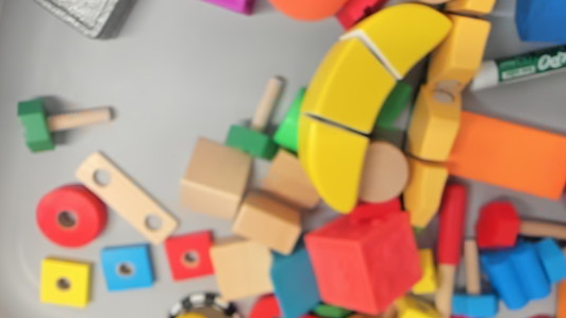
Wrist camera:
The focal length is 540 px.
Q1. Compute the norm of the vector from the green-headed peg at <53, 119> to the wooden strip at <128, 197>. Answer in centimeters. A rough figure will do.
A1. Roughly 8 cm

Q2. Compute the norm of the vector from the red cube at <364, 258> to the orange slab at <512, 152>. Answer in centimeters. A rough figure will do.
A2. Roughly 14 cm

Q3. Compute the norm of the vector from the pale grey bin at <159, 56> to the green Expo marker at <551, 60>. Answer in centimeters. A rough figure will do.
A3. Roughly 28 cm

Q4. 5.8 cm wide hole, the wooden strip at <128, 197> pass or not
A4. Yes

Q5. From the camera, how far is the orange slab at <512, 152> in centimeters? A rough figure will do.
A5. Roughly 39 cm

